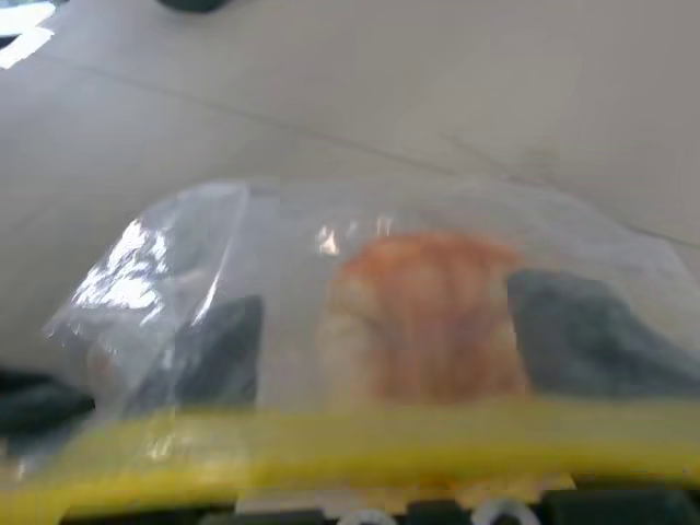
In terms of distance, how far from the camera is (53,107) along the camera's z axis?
1.342ft

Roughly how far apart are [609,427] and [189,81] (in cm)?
37.6

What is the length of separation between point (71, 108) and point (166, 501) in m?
0.441

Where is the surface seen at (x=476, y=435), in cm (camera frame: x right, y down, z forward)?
(2.2, 2.9, 7.1)

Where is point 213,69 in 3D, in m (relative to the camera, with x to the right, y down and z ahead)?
(-0.107, -0.159, 0.356)

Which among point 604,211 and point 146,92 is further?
point 146,92

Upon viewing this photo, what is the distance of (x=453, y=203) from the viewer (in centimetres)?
20.4

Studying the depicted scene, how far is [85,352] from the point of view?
0.691ft

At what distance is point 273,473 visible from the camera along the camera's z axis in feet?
0.210

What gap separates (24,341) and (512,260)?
0.240m

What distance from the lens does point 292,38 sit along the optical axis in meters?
0.347

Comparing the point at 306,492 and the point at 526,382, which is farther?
the point at 526,382

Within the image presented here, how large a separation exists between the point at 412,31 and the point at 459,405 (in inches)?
11.52

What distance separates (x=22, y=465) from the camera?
177mm

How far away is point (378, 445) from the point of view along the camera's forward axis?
2.68 inches

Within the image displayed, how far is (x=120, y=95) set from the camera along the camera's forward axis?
15.00 inches

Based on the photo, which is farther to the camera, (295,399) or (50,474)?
(295,399)

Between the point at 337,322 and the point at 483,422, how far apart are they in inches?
3.86

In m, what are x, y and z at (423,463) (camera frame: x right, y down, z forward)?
(0.013, 0.032, 0.068)

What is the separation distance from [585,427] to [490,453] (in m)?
0.017

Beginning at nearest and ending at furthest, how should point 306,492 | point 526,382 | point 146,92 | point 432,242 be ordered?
point 306,492
point 526,382
point 432,242
point 146,92

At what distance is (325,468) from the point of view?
66 mm

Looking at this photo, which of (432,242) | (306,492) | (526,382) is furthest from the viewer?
(432,242)
